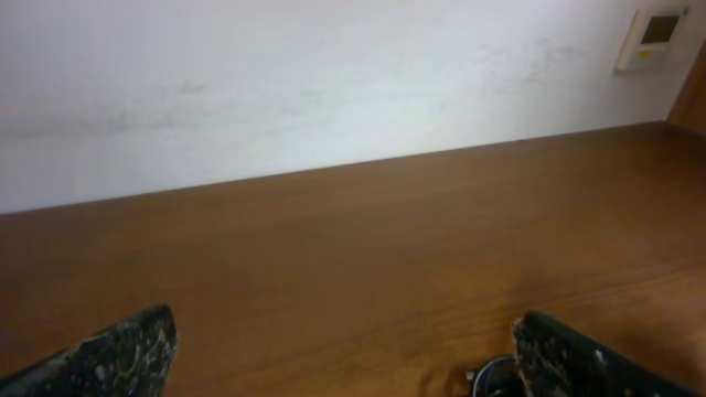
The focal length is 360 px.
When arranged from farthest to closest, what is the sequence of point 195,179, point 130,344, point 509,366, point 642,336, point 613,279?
1. point 195,179
2. point 613,279
3. point 642,336
4. point 509,366
5. point 130,344

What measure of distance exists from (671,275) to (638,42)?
55.6cm

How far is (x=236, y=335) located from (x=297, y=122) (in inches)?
15.18

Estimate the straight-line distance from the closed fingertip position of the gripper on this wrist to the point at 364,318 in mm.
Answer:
325

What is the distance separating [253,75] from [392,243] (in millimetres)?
349

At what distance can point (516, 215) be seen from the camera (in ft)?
1.872

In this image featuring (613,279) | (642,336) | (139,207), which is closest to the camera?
(642,336)

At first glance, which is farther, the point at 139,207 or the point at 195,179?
the point at 195,179

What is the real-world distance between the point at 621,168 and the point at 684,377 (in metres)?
0.479

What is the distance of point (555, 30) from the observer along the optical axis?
695mm

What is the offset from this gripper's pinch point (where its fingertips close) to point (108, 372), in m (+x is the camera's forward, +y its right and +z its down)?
(-0.027, -0.046, 0.000)

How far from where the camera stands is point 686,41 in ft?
2.602

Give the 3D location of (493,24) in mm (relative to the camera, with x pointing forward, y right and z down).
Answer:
(653, 257, -320)

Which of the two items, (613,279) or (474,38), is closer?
(613,279)

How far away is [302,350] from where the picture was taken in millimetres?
370

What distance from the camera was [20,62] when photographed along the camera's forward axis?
485mm

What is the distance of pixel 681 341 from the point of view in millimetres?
377

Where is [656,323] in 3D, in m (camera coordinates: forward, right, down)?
(0.395, 0.338, 0.139)

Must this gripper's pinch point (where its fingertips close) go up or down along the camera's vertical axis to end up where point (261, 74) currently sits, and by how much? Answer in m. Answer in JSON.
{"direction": "up", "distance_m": 0.238}

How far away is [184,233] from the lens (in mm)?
533

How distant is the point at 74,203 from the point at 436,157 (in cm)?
66.5

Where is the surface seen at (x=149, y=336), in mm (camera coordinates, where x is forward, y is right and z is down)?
(81, -47, 32)

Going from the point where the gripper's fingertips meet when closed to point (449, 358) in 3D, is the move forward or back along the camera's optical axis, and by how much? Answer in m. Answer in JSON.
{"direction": "forward", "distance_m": 0.266}

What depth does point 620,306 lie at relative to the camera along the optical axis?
16.37 inches

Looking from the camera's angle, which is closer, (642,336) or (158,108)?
(642,336)

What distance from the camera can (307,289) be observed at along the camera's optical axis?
1.446 feet

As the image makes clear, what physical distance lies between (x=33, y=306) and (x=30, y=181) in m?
0.255
